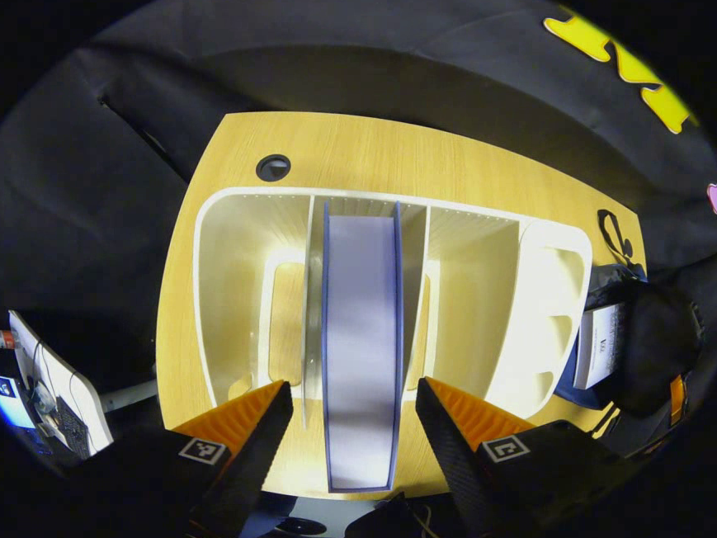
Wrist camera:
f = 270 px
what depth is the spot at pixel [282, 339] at approximately 30.4cm
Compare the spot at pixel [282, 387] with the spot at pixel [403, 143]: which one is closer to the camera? the spot at pixel [282, 387]
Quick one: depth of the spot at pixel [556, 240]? approximately 17.6cm
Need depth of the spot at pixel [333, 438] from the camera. approximately 8.8cm
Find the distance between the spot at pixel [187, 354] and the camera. approximately 28.9cm
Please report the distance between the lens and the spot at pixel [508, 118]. approximately 31.6cm
